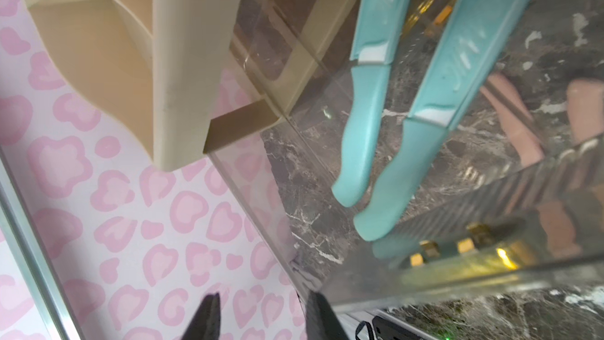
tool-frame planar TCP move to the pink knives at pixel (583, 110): right: 22.0 cm, up: 1.1 cm
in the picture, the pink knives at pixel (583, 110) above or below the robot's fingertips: above
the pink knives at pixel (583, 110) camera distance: 20.9 cm
